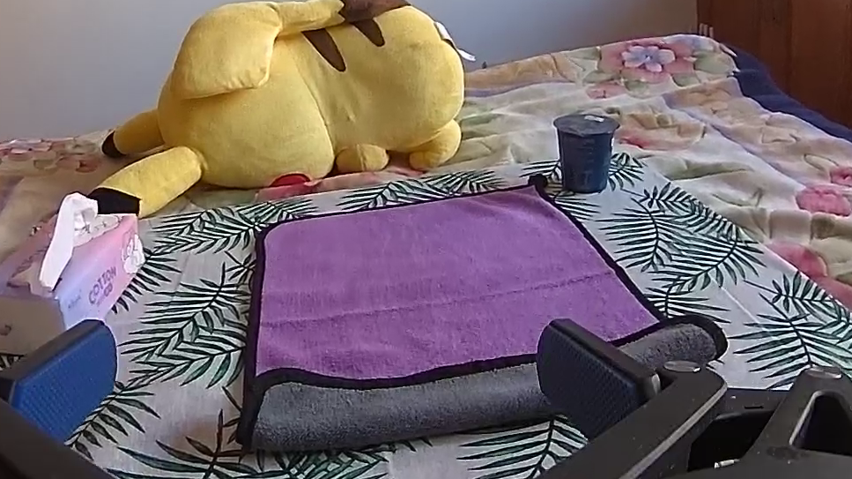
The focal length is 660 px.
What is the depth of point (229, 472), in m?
0.340
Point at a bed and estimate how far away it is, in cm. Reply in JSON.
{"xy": [766, 198], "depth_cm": 60.9}
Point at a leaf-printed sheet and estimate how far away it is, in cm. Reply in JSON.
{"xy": [185, 311], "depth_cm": 50.8}
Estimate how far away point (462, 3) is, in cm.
181.7
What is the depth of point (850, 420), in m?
0.068
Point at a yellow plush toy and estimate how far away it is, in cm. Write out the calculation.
Location: (307, 109)
Endpoints: (268, 1), (296, 178)
Apparent size = √((296 - 268)² + (178 - 1)²) = 179 px
Real size ≈ 22.4 cm
Depth = focal length × real size / apparent size = 660 × 22.4 / 179 = 82.6 cm
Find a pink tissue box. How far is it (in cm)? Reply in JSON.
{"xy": [75, 279], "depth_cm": 46.7}
